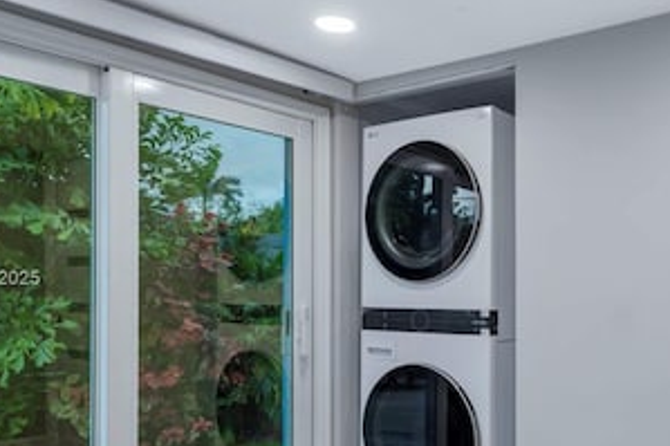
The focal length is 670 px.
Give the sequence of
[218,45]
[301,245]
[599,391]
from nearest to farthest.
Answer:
[599,391], [218,45], [301,245]

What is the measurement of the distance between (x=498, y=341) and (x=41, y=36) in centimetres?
200

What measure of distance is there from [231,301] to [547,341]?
1387 mm

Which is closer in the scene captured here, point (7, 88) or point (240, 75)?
point (7, 88)

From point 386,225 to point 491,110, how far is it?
752 mm

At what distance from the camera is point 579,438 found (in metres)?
2.40

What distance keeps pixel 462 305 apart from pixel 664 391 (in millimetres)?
943

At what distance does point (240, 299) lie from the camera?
3.10m

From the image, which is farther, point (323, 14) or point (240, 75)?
point (240, 75)

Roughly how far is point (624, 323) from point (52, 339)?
2043 mm

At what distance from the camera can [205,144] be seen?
302 centimetres

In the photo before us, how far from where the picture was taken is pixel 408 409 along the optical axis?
305cm

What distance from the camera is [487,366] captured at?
108 inches

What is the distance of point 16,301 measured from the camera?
2.47 metres

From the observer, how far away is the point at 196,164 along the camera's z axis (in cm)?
298

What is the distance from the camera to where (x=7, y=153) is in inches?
98.4

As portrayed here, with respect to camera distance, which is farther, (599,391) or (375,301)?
(375,301)

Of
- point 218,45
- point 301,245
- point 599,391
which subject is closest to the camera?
point 599,391

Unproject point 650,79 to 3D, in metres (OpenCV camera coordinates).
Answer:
(1.16, -0.53, 2.33)

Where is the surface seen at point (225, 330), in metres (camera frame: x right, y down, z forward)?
(-0.45, 0.48, 3.04)

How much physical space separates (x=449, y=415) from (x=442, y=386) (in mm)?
132

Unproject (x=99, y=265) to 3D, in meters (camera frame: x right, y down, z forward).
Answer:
(-0.82, 0.17, 2.64)

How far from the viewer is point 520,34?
2598 millimetres
